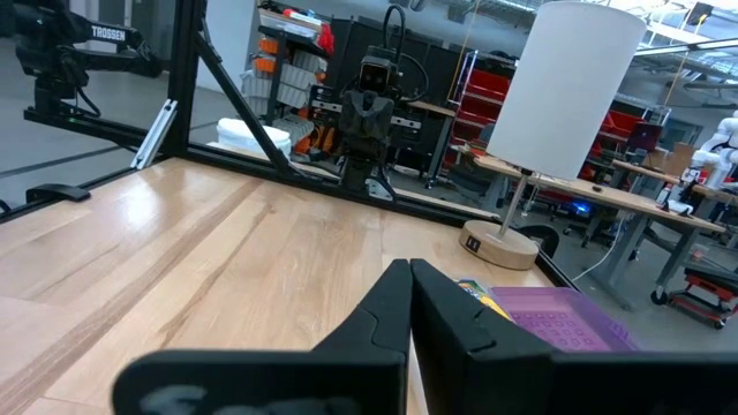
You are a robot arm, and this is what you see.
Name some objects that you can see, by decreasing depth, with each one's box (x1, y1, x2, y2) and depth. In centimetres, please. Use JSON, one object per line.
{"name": "cardboard box", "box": [642, 148, 670, 171], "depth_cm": 367.3}
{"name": "cardboard box", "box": [664, 143, 695, 178], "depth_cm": 323.3}
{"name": "wooden workbench", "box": [612, 160, 738, 204], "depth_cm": 272.5}
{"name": "wooden workbench", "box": [475, 156, 725, 233], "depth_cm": 261.5}
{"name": "storage rack", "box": [258, 25, 329, 126], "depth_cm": 247.2}
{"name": "white table lamp", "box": [482, 1, 646, 269], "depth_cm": 54.7}
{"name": "purple plastic tray", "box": [490, 287, 638, 352], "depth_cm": 48.5}
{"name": "wooden workbench", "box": [0, 159, 549, 415], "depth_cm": 42.0}

